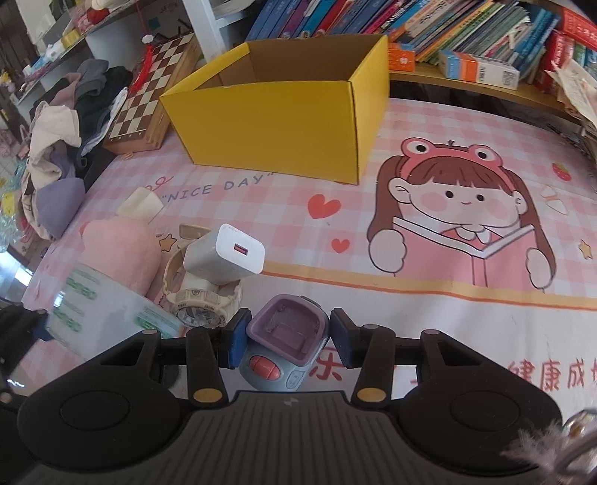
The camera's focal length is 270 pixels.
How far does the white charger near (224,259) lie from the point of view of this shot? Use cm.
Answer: That's 18.8 cm.
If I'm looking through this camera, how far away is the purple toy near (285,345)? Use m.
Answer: The camera is 0.121 m from the purple toy near (285,345).
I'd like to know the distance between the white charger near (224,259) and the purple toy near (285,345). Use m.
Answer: About 0.087 m apart.
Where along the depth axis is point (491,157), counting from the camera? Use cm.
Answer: 27.7 cm or so.
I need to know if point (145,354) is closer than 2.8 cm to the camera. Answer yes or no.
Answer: No.
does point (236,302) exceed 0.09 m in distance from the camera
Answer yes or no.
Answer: Yes.
